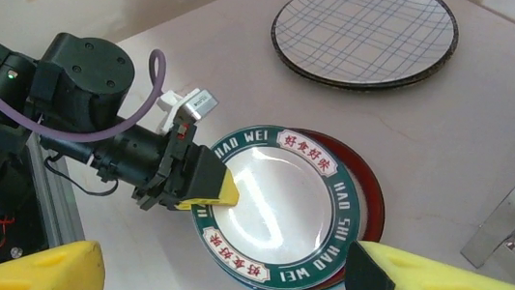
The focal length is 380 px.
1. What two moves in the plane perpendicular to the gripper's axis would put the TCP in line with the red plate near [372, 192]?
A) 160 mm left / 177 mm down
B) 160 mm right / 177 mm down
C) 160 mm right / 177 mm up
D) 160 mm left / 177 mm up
B)
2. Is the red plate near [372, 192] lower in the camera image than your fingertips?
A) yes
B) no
B)
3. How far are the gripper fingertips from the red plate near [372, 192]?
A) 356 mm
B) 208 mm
A)
